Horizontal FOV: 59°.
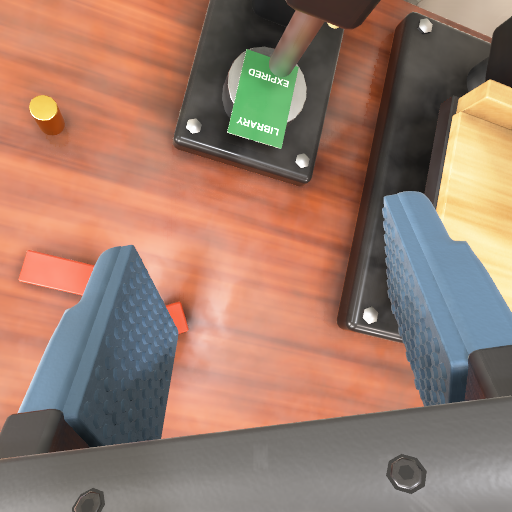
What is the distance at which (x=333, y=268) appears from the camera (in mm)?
504

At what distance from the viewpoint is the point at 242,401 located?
0.467 meters

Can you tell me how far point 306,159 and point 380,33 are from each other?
0.206 meters

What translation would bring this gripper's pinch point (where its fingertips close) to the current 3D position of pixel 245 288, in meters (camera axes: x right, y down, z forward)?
(-0.015, 0.030, 0.347)

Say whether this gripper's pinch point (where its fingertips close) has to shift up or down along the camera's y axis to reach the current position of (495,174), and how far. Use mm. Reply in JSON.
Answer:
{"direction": "up", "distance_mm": 78}

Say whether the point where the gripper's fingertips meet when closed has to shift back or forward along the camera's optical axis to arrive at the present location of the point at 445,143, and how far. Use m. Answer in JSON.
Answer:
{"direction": "forward", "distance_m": 0.281}

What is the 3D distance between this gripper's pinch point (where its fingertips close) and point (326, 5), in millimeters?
221

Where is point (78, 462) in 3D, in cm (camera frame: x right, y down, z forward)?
(-2.7, 3.1, 6.9)

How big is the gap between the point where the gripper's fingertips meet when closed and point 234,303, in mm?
347

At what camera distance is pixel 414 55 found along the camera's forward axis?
0.506 metres

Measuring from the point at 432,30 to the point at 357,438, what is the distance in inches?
22.22

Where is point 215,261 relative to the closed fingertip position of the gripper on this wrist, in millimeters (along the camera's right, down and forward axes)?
(-46, 1, 342)

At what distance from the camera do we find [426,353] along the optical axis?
9.4cm

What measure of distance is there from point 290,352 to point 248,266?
102 millimetres

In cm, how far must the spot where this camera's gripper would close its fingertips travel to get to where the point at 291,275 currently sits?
36.2

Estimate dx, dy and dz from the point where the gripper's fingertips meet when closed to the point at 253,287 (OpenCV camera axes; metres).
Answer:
(-0.006, 0.029, 0.349)

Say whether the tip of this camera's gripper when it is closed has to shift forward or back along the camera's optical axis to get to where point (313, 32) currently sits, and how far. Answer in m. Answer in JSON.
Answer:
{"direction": "forward", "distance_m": 0.201}

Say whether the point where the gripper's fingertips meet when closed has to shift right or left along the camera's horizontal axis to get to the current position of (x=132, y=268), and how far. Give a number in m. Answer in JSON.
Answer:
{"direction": "left", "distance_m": 0.036}

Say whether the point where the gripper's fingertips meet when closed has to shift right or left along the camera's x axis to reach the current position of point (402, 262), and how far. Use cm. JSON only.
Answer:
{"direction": "right", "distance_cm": 3.0}

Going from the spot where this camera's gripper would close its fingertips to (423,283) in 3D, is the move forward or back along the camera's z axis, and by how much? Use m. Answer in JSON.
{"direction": "back", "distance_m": 0.042}
